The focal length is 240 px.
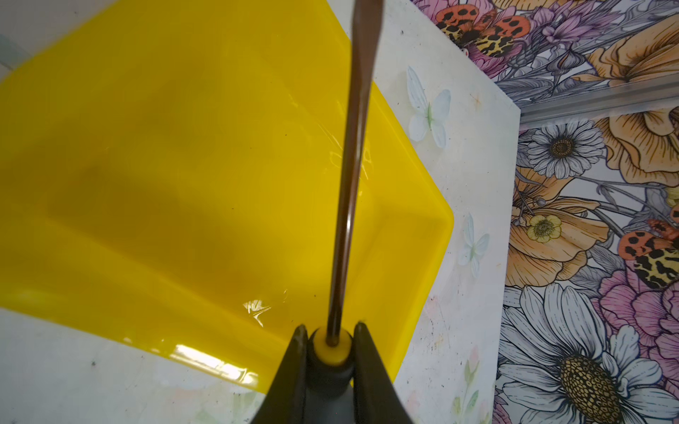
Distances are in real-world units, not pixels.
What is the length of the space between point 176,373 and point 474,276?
1.467 ft

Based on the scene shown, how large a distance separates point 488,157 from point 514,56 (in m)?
0.156

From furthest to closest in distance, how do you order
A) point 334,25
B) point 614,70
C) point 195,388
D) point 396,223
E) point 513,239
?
point 513,239 > point 614,70 > point 396,223 > point 195,388 > point 334,25

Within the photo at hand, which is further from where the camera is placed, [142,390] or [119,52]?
[142,390]

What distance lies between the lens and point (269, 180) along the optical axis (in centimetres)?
19.1

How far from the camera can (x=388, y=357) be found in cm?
18.2

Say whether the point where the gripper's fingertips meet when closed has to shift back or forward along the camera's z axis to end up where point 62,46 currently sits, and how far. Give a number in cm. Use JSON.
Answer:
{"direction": "back", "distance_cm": 1.7}

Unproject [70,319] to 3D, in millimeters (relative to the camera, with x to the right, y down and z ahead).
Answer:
(-89, 36, 81)

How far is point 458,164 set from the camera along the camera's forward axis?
0.375 meters

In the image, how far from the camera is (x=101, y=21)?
8.2cm

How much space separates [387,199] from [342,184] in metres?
0.182

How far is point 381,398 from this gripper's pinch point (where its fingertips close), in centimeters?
4.2

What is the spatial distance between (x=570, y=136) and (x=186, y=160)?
71.3cm

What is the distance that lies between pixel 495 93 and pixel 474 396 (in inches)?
20.96

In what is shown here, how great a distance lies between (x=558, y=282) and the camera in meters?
0.505

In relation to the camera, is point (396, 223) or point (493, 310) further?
point (493, 310)

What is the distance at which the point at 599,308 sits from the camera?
45.5 centimetres

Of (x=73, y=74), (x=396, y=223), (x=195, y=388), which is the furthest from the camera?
(x=396, y=223)

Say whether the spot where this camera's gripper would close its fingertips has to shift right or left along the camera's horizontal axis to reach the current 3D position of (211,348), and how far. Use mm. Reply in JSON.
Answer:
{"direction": "left", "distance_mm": 54}

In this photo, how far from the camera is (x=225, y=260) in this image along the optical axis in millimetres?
177

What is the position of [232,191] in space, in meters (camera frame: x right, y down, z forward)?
(-0.073, -0.010, 0.176)

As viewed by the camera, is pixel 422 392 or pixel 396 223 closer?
pixel 396 223

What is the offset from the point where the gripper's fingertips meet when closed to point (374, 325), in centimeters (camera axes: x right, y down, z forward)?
(3.7, 4.5, 10.9)

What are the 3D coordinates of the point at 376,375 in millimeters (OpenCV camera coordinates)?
(12, 41, 62)

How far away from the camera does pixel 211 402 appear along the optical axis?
0.178m

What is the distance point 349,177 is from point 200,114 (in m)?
0.143

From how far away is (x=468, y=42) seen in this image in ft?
1.242
